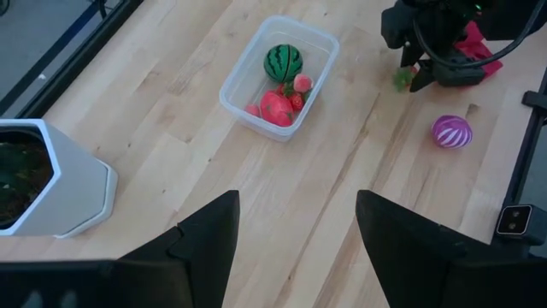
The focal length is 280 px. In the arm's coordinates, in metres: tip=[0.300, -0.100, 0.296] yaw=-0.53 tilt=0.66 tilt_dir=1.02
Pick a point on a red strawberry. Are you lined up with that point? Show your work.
Red strawberry: pixel (275, 109)
Where the gripper would land if lowered straight down: (280, 235)
Offset right in the picture: about -0.007 m
Offset up in the picture: about 0.177 m
Picture right, in the arm's axes = (cos(yaw), sin(yaw)) = (cos(-0.53), sin(-0.53)) = (0.863, -0.506)
Picture up, in the arm's axes = (-sin(yaw), cos(yaw)) = (0.506, 0.863)
Move = offset right * picture right + offset up * picture up = -0.007 * (0.863, -0.506) + 0.177 * (0.506, 0.863) = (0.084, 0.156) m
Goal = tip + move = (0.300, -0.100) + (0.084, 0.156) = (0.384, 0.056) m
Distance to move = sqrt(0.084^2 + 0.156^2) = 0.177 m
Lined up (within 0.02 m)? 0.177 >= 0.02, so no
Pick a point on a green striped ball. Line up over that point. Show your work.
Green striped ball: pixel (284, 62)
Where the gripper would land if lowered straight down: (280, 235)
Offset right in the picture: about 0.005 m
Offset up in the picture: about 0.250 m
Picture right, in the arm's axes = (cos(yaw), sin(yaw)) = (cos(-0.53), sin(-0.53)) = (0.863, -0.506)
Picture up, in the arm's axes = (-sin(yaw), cos(yaw)) = (0.506, 0.863)
Move = offset right * picture right + offset up * picture up = 0.005 * (0.863, -0.506) + 0.250 * (0.506, 0.863) = (0.131, 0.213) m
Goal = tip + move = (0.300, -0.100) + (0.131, 0.213) = (0.431, 0.113) m
Distance to move = sqrt(0.131^2 + 0.213^2) = 0.250 m
Lined up before the move (within 0.02 m)? 0.250 >= 0.02, so no
